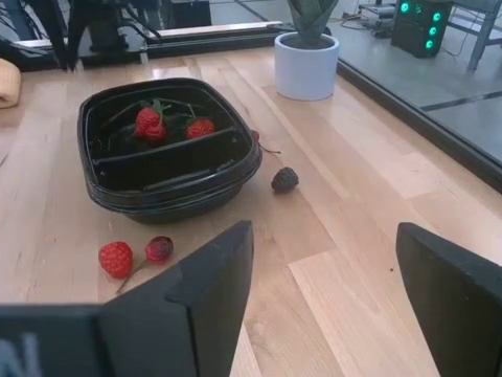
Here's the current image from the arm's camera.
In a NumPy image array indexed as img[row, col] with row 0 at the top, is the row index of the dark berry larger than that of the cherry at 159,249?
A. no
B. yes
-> A. no
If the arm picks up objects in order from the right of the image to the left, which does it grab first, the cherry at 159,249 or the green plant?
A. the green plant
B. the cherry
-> A. the green plant
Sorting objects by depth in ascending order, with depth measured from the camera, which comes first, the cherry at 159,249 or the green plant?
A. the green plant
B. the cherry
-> B. the cherry
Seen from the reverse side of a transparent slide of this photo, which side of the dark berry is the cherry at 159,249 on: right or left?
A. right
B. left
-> A. right
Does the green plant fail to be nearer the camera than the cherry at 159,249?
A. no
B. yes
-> B. yes
